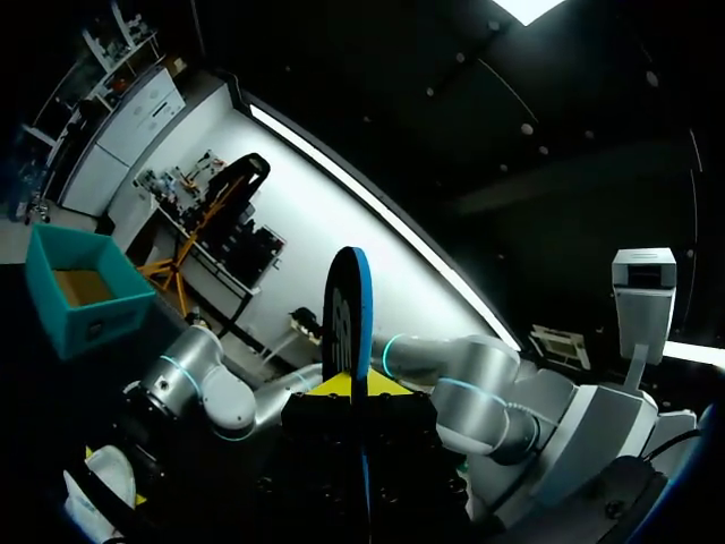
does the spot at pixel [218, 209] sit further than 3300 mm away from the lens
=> No
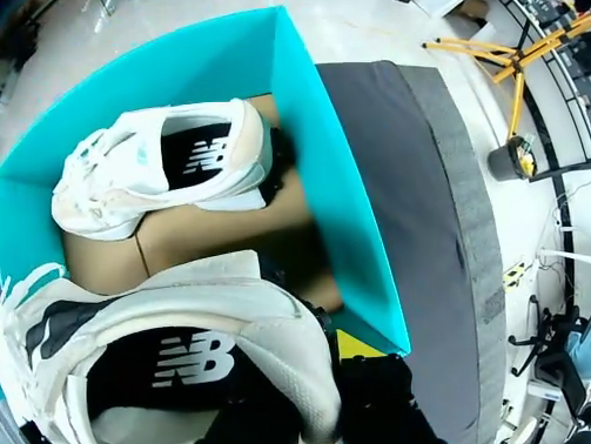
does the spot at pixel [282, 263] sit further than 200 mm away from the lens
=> Yes
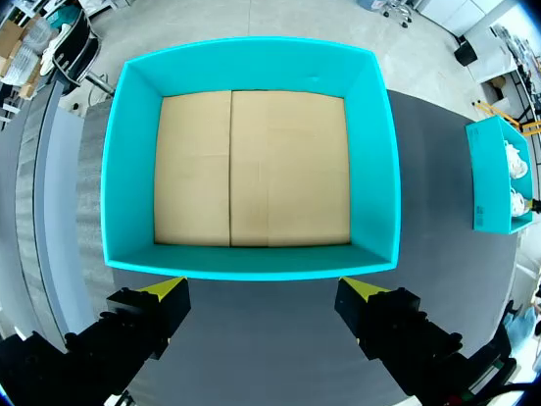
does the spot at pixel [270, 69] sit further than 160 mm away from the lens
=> Yes
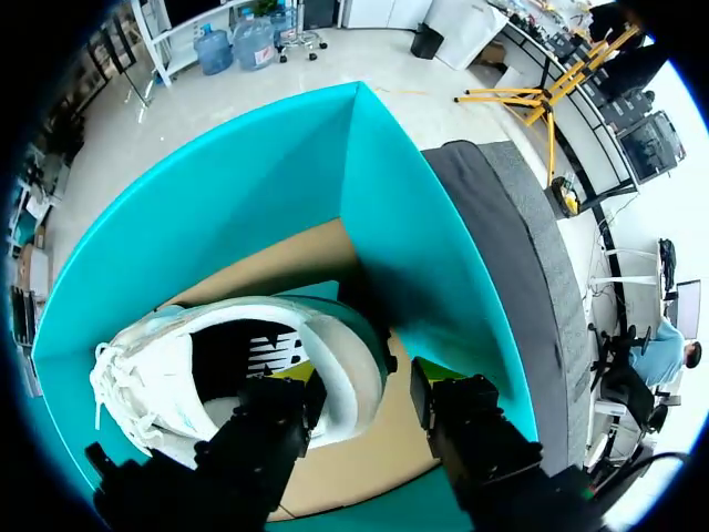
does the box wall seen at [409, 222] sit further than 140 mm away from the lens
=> No
